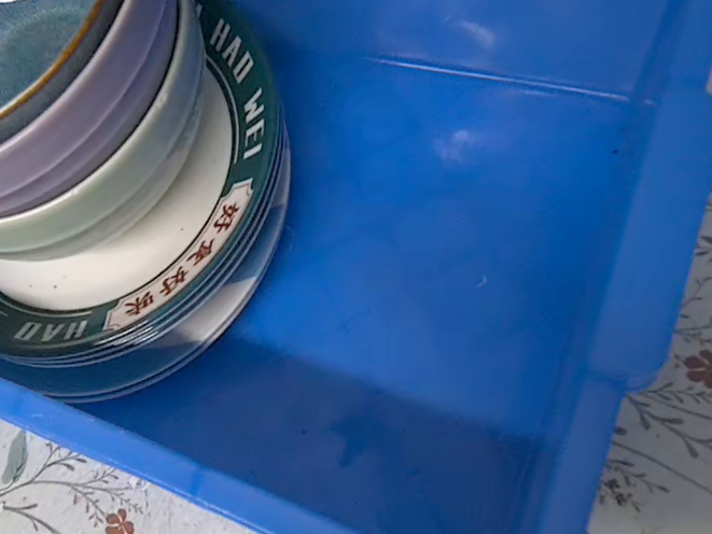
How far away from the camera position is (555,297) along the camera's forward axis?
12.81 inches

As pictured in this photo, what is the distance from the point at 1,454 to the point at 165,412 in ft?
0.299

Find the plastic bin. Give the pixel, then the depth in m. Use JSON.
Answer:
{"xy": [456, 216], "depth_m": 0.347}

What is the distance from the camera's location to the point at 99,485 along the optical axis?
12.63 inches

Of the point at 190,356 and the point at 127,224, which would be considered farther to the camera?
the point at 190,356

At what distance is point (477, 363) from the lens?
12.49 inches

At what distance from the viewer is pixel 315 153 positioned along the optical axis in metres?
0.372

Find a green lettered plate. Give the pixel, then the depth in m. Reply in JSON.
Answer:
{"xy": [189, 295], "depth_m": 0.298}

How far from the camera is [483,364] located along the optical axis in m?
0.317

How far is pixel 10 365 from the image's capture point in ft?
1.028

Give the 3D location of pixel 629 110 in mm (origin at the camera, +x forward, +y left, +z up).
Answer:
(357, -115, 62)

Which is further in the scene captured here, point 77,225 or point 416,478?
point 416,478

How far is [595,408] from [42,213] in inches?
7.81

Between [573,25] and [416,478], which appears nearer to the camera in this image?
[416,478]

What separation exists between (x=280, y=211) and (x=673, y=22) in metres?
0.162

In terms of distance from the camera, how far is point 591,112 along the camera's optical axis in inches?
14.17

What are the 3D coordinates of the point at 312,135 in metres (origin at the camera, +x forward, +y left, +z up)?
(0.377, 0.026, 0.061)

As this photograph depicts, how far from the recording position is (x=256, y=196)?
313mm

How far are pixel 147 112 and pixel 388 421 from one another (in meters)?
0.154
